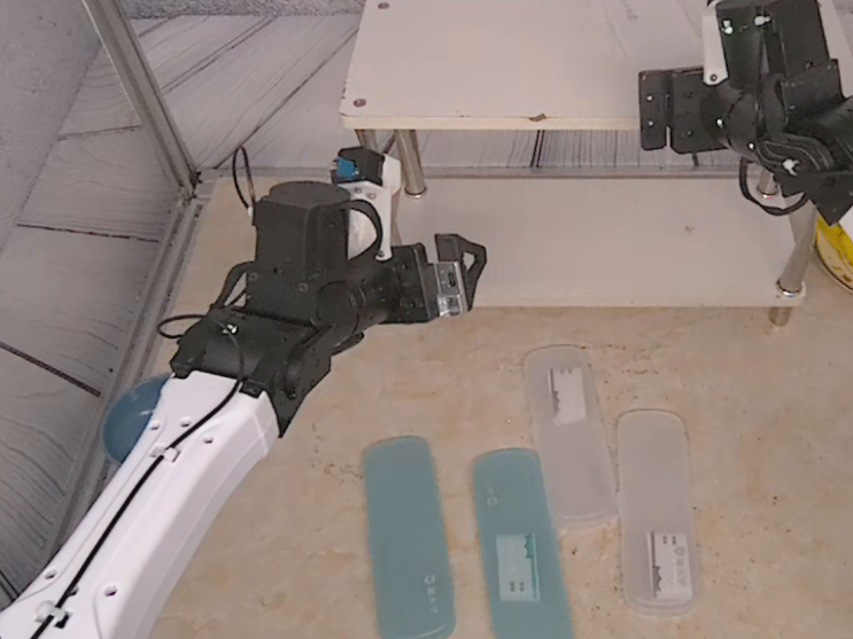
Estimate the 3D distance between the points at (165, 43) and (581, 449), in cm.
72.9
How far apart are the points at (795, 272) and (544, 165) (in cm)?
42.5
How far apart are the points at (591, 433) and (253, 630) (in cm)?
39.3
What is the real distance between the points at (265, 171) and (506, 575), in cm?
70.6
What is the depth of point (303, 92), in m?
1.163
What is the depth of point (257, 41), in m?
1.112
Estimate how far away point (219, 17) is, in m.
1.086
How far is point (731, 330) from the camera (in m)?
1.063
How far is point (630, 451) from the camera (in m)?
0.948
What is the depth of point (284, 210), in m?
0.581
